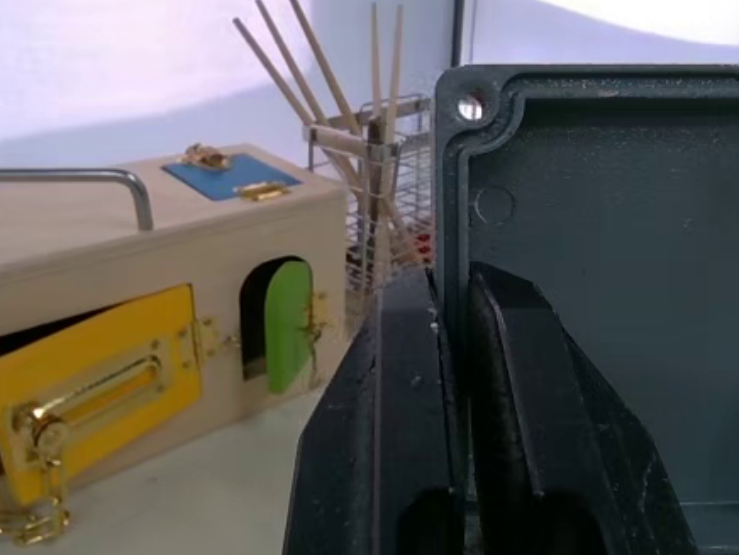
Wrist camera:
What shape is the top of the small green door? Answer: The top of the small green door is rounded, like an arch.
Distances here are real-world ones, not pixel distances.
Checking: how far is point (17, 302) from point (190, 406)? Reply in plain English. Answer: I'd say 113 mm.
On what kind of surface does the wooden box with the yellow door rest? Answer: A plain, pale surface
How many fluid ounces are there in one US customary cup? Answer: Eight fluid ounces
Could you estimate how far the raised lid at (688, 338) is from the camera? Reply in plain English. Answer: 108 mm.
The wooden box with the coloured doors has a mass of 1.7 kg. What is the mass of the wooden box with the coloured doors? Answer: The wooden box with the coloured doors has a mass of 1.7 kg.
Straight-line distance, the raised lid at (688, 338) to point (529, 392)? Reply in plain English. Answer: That's roughly 55 mm.
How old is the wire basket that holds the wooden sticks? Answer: The age of the wire basket cannot be determined from the photo.
